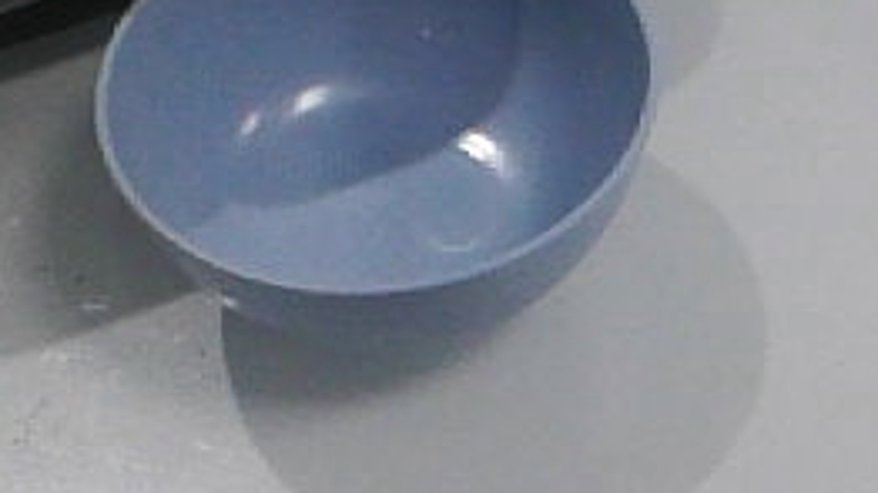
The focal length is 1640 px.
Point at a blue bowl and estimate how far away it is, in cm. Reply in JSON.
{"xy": [373, 105], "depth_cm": 45.2}
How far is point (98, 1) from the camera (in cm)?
47.1
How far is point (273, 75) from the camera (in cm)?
44.5
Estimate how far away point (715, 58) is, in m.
0.470
